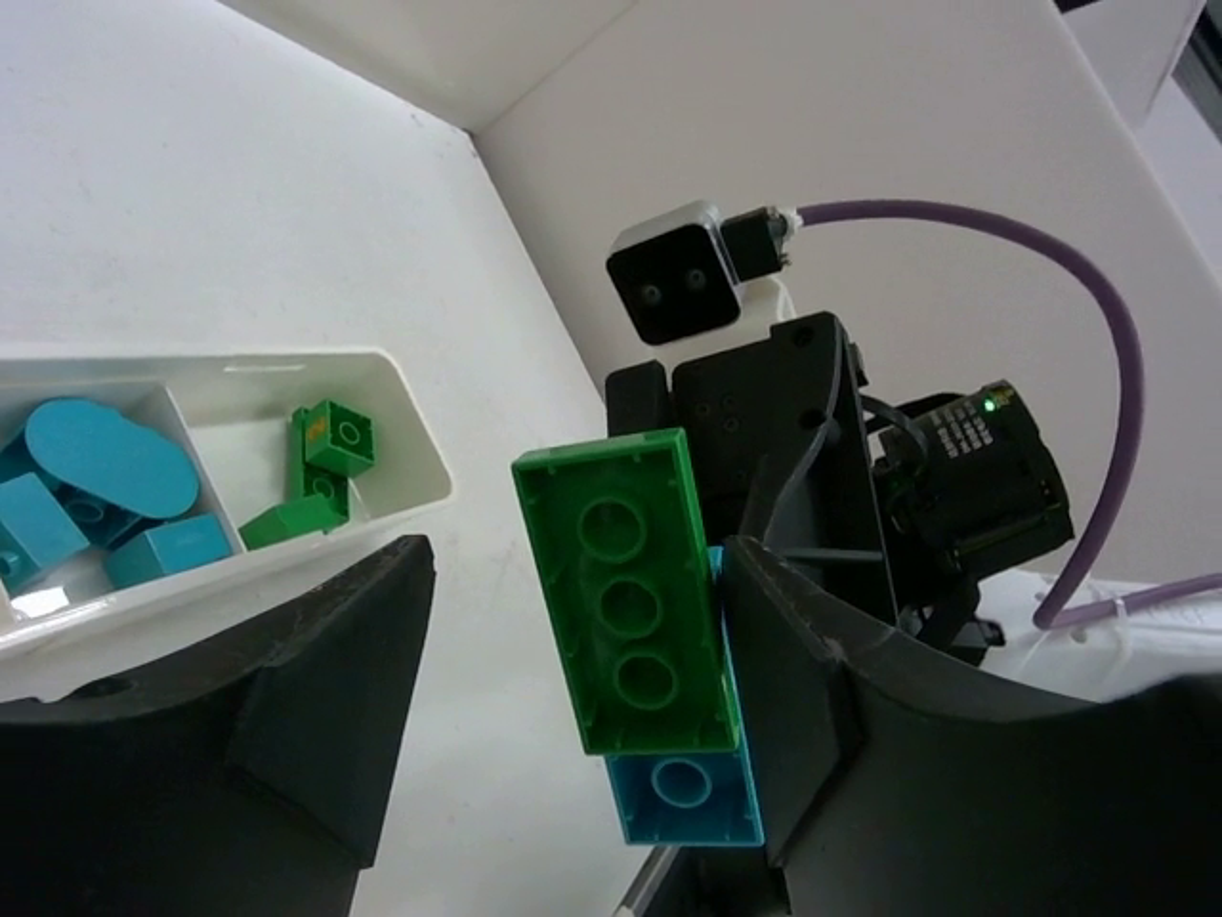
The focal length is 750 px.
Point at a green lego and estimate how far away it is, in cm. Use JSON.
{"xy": [640, 591], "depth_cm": 14.2}
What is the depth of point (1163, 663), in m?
0.33
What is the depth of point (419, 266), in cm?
61.7
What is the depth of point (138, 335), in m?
0.36
